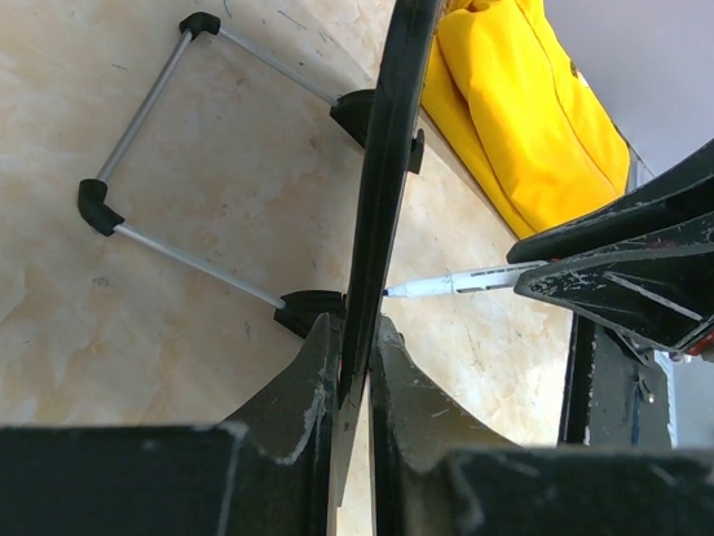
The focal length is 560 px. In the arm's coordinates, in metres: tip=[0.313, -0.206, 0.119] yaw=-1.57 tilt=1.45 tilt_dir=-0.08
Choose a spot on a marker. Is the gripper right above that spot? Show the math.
Marker: pixel (496, 277)
Spot straight below the gripper: (193, 424)
Offset right in the image ≈ 0.096 m
Offset up in the image ≈ 0.061 m
Image right, in the arm's axes = (cos(yaw), sin(yaw)) = (cos(-1.57), sin(-1.57)) = (0.001, -1.000)
Image up, in the arm's axes = (-sin(yaw), cos(yaw)) = (1.000, 0.001)
Move = offset right × image right + offset up × image up = 0.096 × (0.001, -1.000) + 0.061 × (1.000, 0.001) = (0.061, -0.096) m
New position = tip + move = (0.313, -0.206) + (0.061, -0.096) = (0.374, -0.302) m
Length of the move = √(0.061² + (-0.096)²) = 0.114 m
Lined up (within 0.02 m)? 0.114 ≥ 0.02, so no
